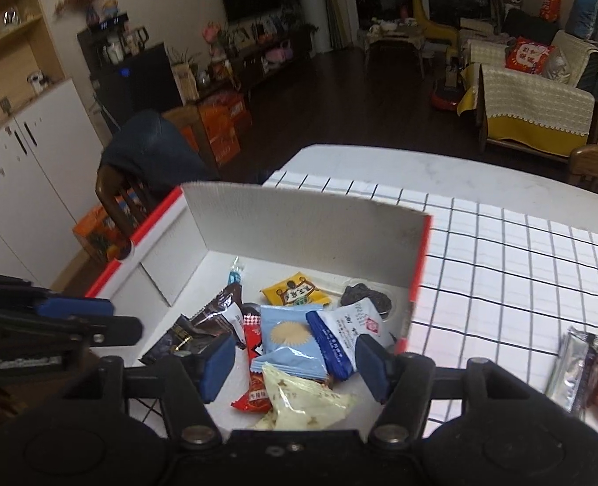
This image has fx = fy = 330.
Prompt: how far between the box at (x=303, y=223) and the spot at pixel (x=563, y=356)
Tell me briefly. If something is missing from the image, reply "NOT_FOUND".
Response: Roughly 12.1 inches.

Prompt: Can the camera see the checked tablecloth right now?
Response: yep

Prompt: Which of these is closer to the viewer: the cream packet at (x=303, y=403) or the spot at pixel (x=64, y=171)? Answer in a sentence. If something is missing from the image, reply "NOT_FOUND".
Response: The cream packet at (x=303, y=403) sits closer.

